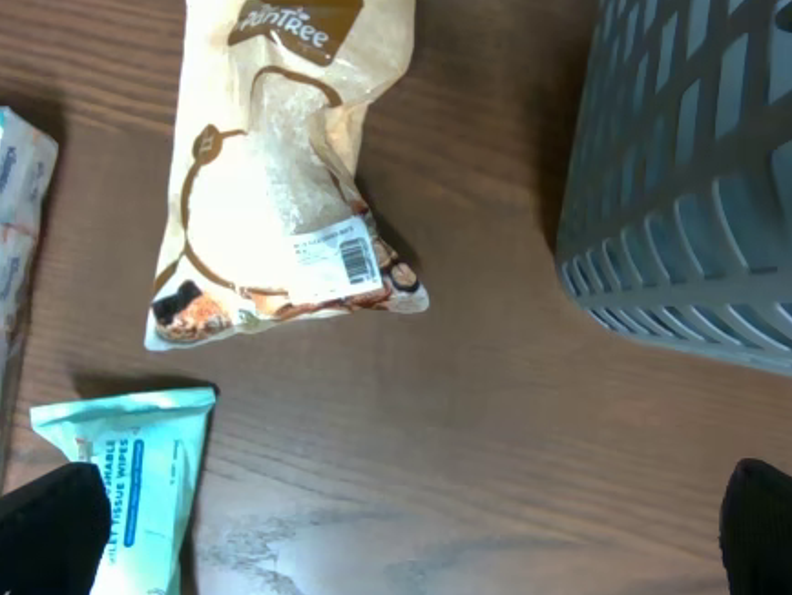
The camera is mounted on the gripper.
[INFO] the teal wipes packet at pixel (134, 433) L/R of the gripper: left
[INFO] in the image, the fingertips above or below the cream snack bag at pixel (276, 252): below
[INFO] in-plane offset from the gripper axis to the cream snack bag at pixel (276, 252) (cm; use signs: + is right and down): -5.9, 4.9
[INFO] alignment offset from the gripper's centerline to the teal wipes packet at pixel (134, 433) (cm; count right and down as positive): -12.6, 12.2
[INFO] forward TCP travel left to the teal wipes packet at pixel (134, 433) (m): 0.162
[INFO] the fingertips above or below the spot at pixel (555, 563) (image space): above
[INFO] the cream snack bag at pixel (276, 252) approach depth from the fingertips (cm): 22.1
